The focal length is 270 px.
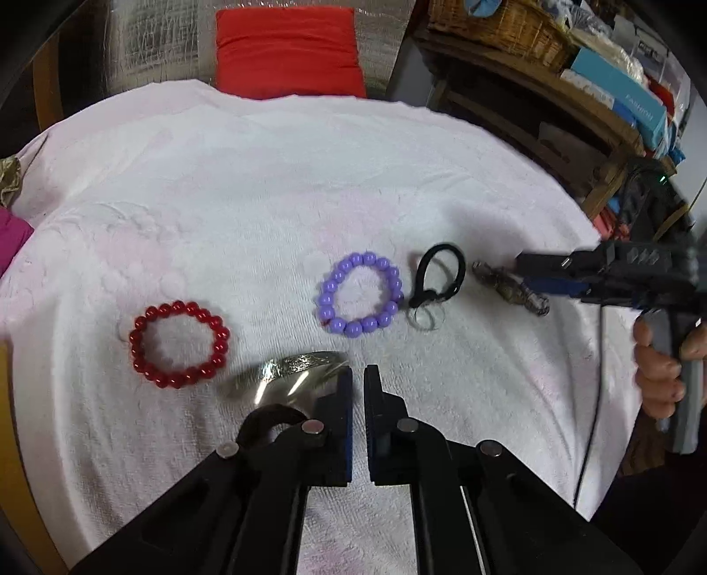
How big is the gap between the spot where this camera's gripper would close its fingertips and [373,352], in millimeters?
23

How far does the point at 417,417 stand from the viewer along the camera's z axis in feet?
0.430

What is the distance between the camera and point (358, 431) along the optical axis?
12.2 centimetres

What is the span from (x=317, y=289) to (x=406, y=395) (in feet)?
0.272

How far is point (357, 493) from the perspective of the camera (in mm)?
104

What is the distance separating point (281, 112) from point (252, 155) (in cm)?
15.2

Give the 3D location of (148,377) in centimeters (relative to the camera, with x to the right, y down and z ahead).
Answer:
(-10.9, 4.0, 11.1)

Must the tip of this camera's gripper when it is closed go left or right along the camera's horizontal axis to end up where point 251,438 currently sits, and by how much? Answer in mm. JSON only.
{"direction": "left", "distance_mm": 47}

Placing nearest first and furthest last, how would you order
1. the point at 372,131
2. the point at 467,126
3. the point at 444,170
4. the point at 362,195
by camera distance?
1. the point at 362,195
2. the point at 444,170
3. the point at 372,131
4. the point at 467,126

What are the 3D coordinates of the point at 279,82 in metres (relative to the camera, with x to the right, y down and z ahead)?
(-0.174, -0.520, 0.465)

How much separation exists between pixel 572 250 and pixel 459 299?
0.851ft

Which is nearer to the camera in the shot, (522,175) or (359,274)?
(359,274)

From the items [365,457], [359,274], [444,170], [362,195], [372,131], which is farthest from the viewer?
[372,131]

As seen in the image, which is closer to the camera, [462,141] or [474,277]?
[474,277]

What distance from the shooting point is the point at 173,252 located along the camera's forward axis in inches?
6.26

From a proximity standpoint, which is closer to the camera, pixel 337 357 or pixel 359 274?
pixel 337 357

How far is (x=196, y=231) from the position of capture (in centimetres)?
17.1

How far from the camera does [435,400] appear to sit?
0.137 m

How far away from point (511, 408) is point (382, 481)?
0.119m

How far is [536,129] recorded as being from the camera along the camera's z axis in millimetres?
617

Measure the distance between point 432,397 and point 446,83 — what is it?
1179 mm

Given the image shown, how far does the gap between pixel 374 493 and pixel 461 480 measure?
0.204ft

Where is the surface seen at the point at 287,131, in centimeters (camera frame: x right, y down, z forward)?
(-8.4, -22.2, 29.1)

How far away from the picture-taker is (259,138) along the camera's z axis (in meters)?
0.269

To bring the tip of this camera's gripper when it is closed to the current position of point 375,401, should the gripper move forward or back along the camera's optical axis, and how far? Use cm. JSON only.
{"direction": "back", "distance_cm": 3.8}

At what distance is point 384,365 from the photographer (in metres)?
0.145

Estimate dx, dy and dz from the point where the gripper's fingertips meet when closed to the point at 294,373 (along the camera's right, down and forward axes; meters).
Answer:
(-0.030, 0.001, 0.003)
